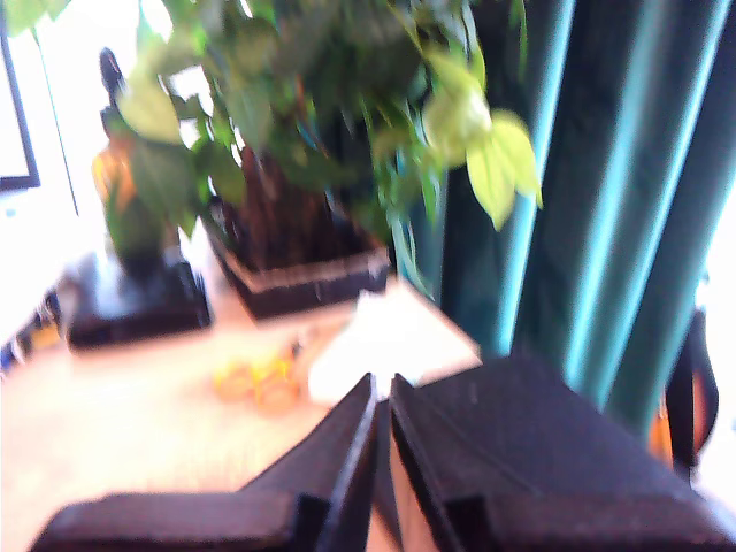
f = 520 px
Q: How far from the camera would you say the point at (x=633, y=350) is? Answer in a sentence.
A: The point at (x=633, y=350) appears at a camera distance of 89.8 cm.
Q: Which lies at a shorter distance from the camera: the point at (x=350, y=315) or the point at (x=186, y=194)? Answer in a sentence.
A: In this photo, of the point at (x=350, y=315) and the point at (x=186, y=194), the one closer to the camera is the point at (x=186, y=194).
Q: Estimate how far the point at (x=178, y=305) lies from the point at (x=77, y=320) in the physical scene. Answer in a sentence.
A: The straight-line distance between the point at (x=77, y=320) and the point at (x=178, y=305) is 6.7 cm.
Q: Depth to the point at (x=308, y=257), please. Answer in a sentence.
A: The photo places the point at (x=308, y=257) at a depth of 49.4 cm.
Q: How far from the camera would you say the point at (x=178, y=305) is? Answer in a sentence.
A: The distance between the lens and the point at (x=178, y=305) is 39.4 cm.
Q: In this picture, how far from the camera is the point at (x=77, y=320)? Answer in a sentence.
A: Looking through the camera, the point at (x=77, y=320) is about 36.9 cm away.
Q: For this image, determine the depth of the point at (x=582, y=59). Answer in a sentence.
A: The point at (x=582, y=59) appears at a camera distance of 62.0 cm.
